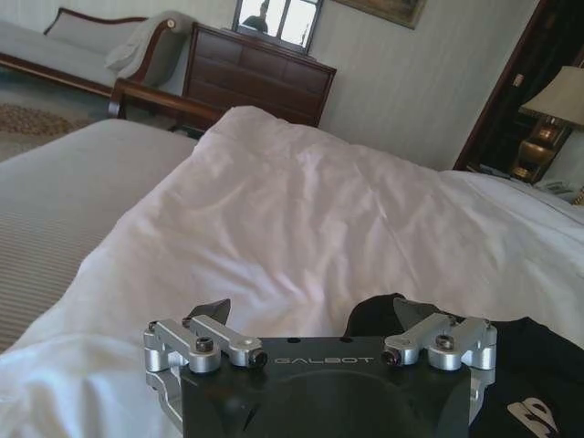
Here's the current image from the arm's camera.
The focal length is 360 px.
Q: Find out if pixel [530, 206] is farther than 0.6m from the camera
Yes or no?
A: yes
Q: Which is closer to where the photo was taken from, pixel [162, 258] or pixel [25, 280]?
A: pixel [162, 258]
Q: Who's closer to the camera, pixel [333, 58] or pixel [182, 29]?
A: That would be pixel [182, 29].
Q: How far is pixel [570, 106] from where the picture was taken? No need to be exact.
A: About 2.1m.
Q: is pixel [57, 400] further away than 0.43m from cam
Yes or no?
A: no
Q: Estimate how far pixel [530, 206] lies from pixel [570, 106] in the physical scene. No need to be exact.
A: Looks like 1.3m.
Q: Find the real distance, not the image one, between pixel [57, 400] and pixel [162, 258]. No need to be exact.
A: About 0.2m.
